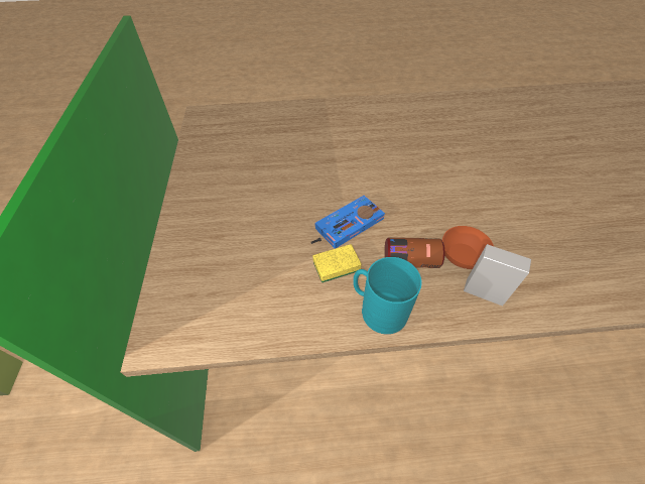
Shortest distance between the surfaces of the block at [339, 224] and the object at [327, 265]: 0.7 inches
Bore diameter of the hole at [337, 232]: 0.9 inches
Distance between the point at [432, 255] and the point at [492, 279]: 4.9 inches
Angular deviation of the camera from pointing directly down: 38 degrees
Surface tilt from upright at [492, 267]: 0 degrees
